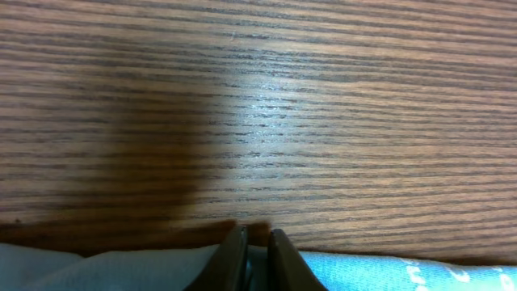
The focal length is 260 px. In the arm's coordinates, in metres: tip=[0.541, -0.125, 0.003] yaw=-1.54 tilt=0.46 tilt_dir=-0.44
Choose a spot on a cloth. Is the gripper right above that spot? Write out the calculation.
Cloth: pixel (38, 270)
Where the gripper would land: (254, 234)
Error right in the image: about -0.069 m
Error up in the image: about -0.005 m
Image right, in the arm's axes = (cos(yaw), sin(yaw)) = (cos(-1.54), sin(-1.54)) = (0.031, -1.000)
Image up, in the arm's axes = (-sin(yaw), cos(yaw)) = (1.000, 0.031)
Move = error right * image right + error up * image up = -0.069 * (0.031, -1.000) + (-0.005) * (1.000, 0.031) = (-0.007, 0.069) m
New position = tip + move = (0.541, -0.125) + (-0.007, 0.069) = (0.534, -0.056) m
Length of the move = sqrt((-0.007)^2 + 0.069^2) = 0.069 m
Lined up (within 0.02 m)? 0.069 >= 0.02, so no
